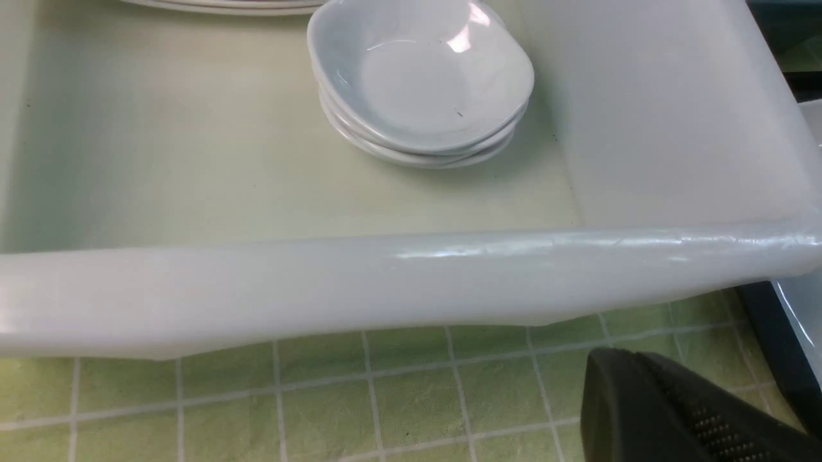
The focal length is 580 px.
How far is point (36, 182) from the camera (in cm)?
32.1
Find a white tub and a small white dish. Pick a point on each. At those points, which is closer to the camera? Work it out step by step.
White tub: pixel (209, 231), depth ~ 32.6 cm
Small white dish: pixel (424, 69), depth ~ 37.3 cm
Depths: 32.6 < 37.3
Closer: white tub
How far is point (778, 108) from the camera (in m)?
0.252
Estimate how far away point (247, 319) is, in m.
0.172
